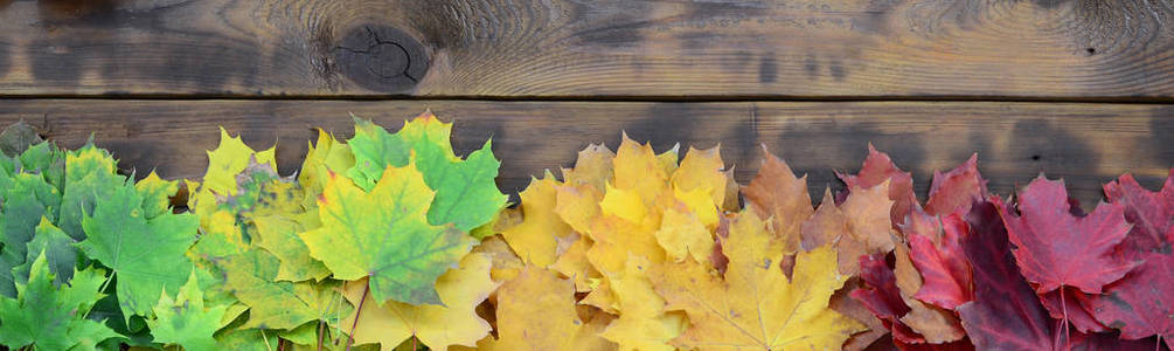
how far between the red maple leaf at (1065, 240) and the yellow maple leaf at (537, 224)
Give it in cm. Roughly 39.6 cm.
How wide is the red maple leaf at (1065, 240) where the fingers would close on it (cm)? 10.2 cm wide.
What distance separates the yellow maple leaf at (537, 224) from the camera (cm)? The camera is 84.4 cm from the yellow maple leaf at (537, 224).
